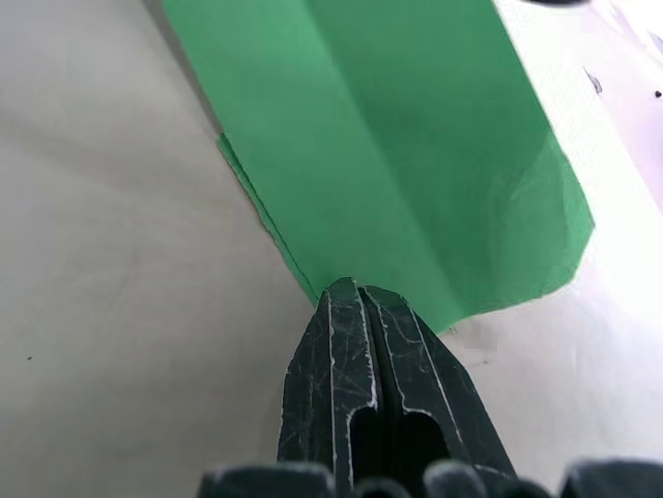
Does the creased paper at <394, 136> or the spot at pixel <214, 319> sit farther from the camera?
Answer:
The creased paper at <394, 136>.
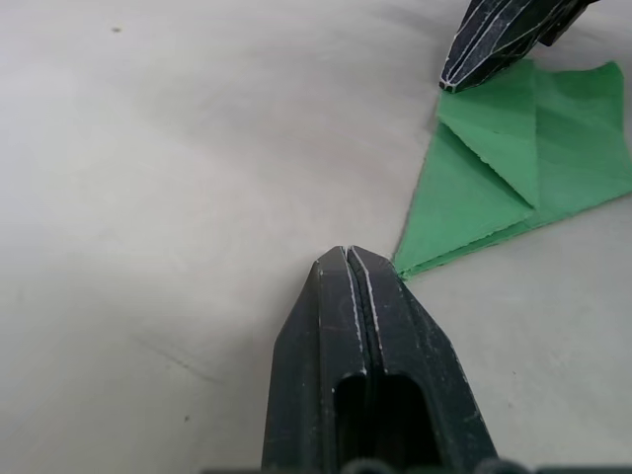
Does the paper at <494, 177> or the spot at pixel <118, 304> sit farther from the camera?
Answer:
The paper at <494, 177>.
